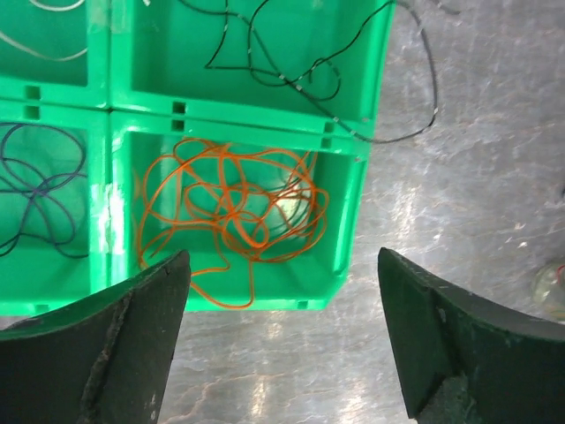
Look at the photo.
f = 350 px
Relative to the jaws, the side-to-side position of the green divided bin at (71,33) is 14 centimeters left.
The along-axis distance from the fingertips to the green divided bin at (71,33) works out to 16 centimeters.
